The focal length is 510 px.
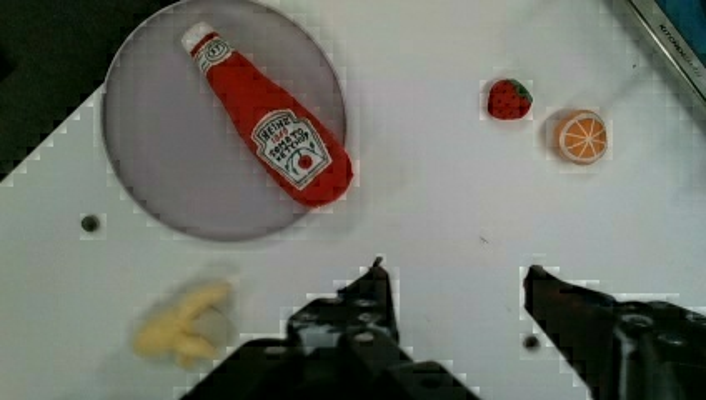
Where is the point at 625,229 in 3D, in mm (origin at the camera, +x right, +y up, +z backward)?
(279, -36, -544)

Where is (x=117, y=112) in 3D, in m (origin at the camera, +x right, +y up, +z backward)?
(-0.239, 0.081, -0.506)

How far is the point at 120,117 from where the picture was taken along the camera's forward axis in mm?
506

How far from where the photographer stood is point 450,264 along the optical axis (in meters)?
0.535

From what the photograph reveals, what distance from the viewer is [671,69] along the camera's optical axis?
1.775ft

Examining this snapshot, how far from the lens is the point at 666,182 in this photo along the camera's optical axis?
54.6 centimetres

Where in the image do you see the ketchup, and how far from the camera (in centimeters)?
(265, 127), 47.3 centimeters

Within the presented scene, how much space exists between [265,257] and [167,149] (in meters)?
0.146

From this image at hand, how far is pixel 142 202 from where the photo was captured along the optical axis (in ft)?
1.679

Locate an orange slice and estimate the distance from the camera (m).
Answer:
[576,139], 0.532 m

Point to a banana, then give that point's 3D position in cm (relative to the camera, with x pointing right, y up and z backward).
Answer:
[178, 325], at (-18.3, -13.2, -51.8)

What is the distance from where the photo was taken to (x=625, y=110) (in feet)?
1.795

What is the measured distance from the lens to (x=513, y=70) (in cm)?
54.5

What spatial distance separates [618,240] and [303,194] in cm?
33.5

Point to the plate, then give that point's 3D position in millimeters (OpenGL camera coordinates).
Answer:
[157, 182], at (-202, 12, -510)

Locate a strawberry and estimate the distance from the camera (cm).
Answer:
[508, 99], 53.9 cm

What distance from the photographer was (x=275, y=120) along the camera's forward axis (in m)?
0.473

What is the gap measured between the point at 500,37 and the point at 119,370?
1.717ft

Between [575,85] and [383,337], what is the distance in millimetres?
511
